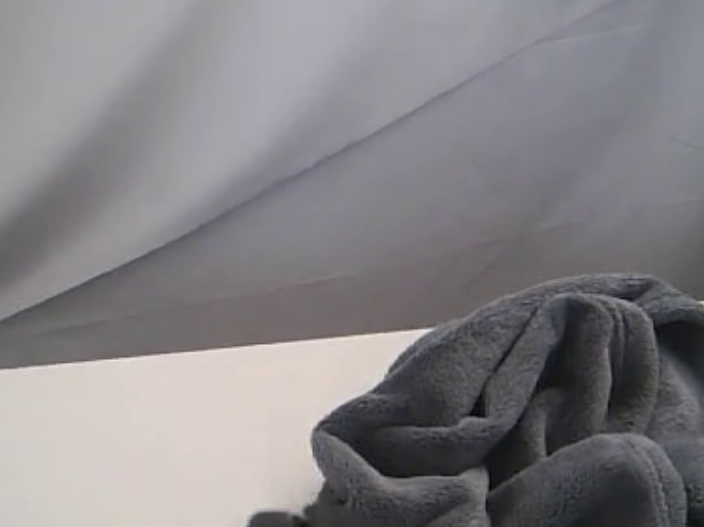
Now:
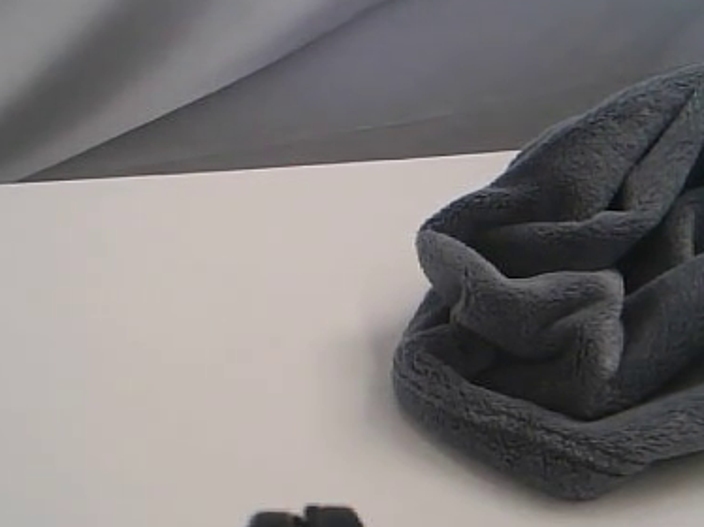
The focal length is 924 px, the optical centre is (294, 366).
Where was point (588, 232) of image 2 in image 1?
[454, 438]
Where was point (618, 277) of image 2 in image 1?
[482, 476]
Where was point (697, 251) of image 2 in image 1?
[548, 450]
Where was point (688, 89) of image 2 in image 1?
[532, 307]
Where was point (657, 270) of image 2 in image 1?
[516, 466]
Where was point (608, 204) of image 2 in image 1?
[471, 409]
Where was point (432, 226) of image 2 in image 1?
[323, 428]
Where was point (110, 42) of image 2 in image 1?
[32, 218]
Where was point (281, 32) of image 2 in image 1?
[194, 206]
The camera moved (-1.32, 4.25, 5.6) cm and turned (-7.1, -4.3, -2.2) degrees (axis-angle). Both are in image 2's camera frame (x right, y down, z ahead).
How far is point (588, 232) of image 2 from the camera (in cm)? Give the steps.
Match in image 1: (454, 438)
Lens distortion: small
Without the rotation = (454, 438) rotated by (7.1, 4.3, 2.2) degrees = (525, 331)
Disparity in y = 331 − 232 = 99 px
Pixels from centre = 331 − 366 = -35 px
Depth = (focal length × move down − pixels from centre × move ahead) / disparity = (924 × 4.25 − (-35) × 5.6) / 99 = (3927 − (-196)) / 99 = 4123 / 99 = 41.6 cm
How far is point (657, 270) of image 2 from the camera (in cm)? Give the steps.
Match in image 1: (516, 466)
Lens distortion: small
Without the rotation = (516, 466) rotated by (7.1, 4.3, 2.2) degrees = (587, 362)
Disparity in y = 362 − 270 = 92 px
Pixels from centre = 362 − 366 = -4 px
Depth = (focal length × move down − pixels from centre × move ahead) / disparity = (924 × 4.25 − (-4) × 5.6) / 92 = (3927 − (-22.4)) / 92 = 3949.4 / 92 = 42.9 cm
